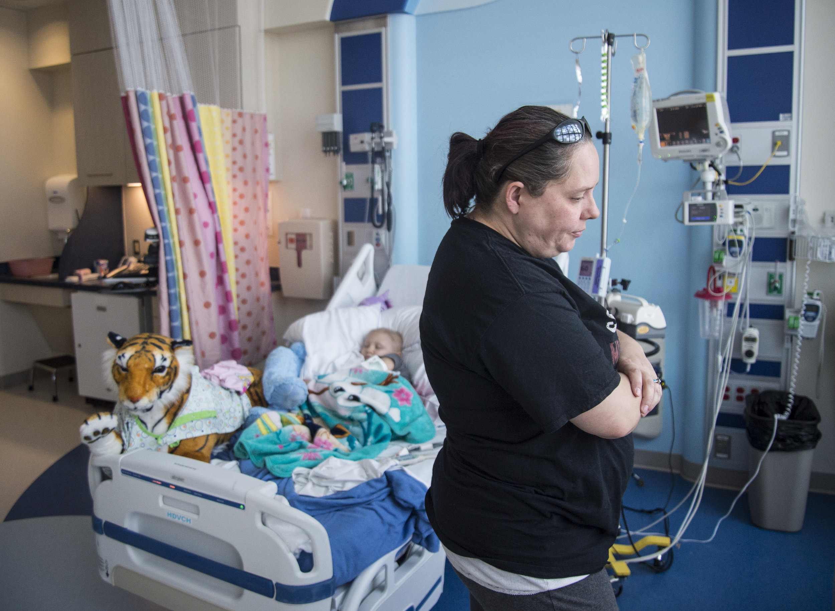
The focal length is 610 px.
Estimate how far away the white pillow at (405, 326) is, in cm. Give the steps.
Edge pixels: (379, 325), (419, 325)
Physical size ≈ 20.5 cm
Size in pixels = 419 - 379 = 40 px
Depth = focal length · physical size / size in pixels = 610 · 20.5 / 40 = 312.6 cm
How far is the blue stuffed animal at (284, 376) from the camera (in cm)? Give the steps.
Edge pixels: (282, 346), (285, 410)
Physical size ≈ 26.8 cm
Size in pixels = √((285 - 282)² + (410 - 346)²) = 64 px
Depth = focal length · physical size / size in pixels = 610 · 26.8 / 64 = 255.4 cm
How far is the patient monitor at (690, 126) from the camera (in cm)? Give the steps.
Edge pixels: (649, 130), (729, 130)
Physical size ≈ 32.3 cm
Size in pixels = 729 - 649 = 80 px
Depth = focal length · physical size / size in pixels = 610 · 32.3 / 80 = 246.3 cm
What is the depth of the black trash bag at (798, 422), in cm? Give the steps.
Edge pixels: (744, 418), (820, 418)
Physical size ≈ 32.7 cm
Size in pixels = 820 - 744 = 76 px
Depth = focal length · physical size / size in pixels = 610 · 32.7 / 76 = 262.5 cm
